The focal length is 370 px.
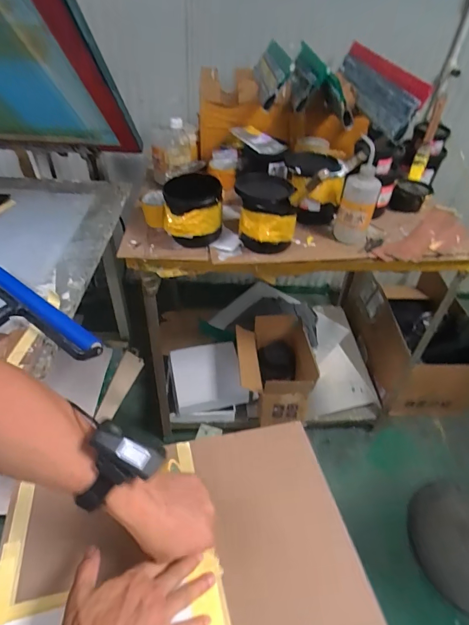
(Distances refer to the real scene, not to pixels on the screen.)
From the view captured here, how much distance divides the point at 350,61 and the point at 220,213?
0.860 m

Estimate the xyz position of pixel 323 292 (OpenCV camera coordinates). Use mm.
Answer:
(491, -111, 2052)

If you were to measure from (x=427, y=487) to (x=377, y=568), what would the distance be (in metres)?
0.309

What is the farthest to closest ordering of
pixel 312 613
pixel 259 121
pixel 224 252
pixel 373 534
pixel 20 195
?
pixel 373 534, pixel 259 121, pixel 20 195, pixel 224 252, pixel 312 613

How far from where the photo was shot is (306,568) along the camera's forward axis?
0.462 m

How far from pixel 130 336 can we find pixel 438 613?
1.368 m

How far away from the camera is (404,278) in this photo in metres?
1.977

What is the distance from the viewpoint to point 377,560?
1.182 meters

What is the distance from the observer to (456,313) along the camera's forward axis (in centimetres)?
145.0

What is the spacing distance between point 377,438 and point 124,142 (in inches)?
52.29

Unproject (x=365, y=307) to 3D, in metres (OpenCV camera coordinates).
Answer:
(0.584, -0.022, 1.664)

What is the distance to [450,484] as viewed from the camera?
1246 mm

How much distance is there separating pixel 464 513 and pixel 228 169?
1.283 metres

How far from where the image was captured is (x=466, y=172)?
1643 mm

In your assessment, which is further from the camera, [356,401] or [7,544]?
[356,401]

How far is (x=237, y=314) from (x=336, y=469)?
774 mm

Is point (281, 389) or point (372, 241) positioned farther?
point (281, 389)

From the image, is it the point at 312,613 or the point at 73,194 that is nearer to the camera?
the point at 312,613

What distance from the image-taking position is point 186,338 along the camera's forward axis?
4.992 feet

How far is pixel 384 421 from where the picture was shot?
1.472 meters

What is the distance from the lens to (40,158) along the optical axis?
1.133 meters

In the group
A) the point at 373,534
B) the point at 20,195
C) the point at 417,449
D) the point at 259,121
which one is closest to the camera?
the point at 20,195

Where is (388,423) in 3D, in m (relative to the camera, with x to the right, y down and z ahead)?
(0.606, 0.437, 1.468)
